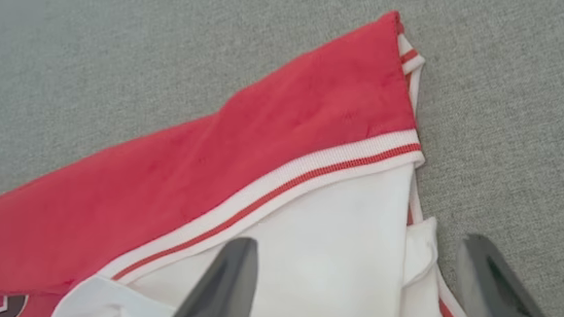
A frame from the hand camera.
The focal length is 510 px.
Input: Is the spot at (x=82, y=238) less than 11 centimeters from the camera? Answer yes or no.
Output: no
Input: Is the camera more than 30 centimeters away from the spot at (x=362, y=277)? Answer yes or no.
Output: no
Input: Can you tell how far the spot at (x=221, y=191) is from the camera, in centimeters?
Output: about 22.3 centimeters
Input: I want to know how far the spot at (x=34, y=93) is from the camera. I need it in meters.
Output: about 0.348 meters
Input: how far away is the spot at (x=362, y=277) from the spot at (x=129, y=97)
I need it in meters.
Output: about 0.182 meters
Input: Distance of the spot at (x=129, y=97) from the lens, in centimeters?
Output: about 30.4 centimeters
